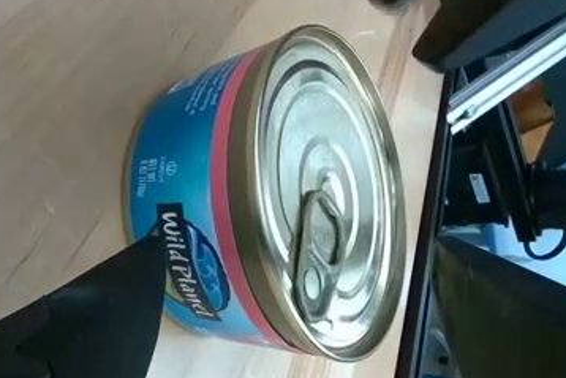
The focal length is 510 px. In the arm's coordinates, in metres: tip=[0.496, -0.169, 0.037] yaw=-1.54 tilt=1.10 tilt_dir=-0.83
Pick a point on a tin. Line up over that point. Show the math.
Tin: pixel (261, 147)
Going straight down, the gripper lands at: (284, 256)
Offset right in the image ~ -0.009 m
Offset up in the image ~ 0.021 m
Image right, in the arm's axes = (cos(yaw), sin(yaw)) = (cos(-1.54), sin(-1.54)) = (0.031, -1.000)
Image up, in the arm's axes = (-sin(yaw), cos(yaw)) = (1.000, 0.031)
Move = offset right * image right + offset up * image up = -0.009 * (0.031, -1.000) + 0.021 * (1.000, 0.031) = (0.021, 0.010) m
Goal = tip + move = (0.496, -0.169) + (0.021, 0.010) = (0.517, -0.159) m
Length of the move = sqrt(0.021**2 + 0.010**2) = 0.023 m
Already lined up (within 0.02 m)? 0.023 >= 0.02, so no
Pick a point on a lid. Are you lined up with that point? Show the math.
Lid: pixel (329, 171)
Going straight down, the gripper lands at: (284, 256)
Offset right in the image ~ 0.020 m
Offset up in the image ~ 0.022 m
Image right, in the arm's axes = (cos(yaw), sin(yaw)) = (cos(-1.54), sin(-1.54)) = (0.031, -1.000)
Image up, in the arm's axes = (-sin(yaw), cos(yaw)) = (1.000, 0.031)
Move = offset right * image right + offset up * image up = 0.020 * (0.031, -1.000) + 0.022 * (1.000, 0.031) = (0.023, -0.019) m
Goal = tip + move = (0.496, -0.169) + (0.023, -0.019) = (0.519, -0.188) m
Length of the move = sqrt(0.023**2 + (-0.019)**2) = 0.030 m
Lined up (within 0.02 m)? 0.030 >= 0.02, so no
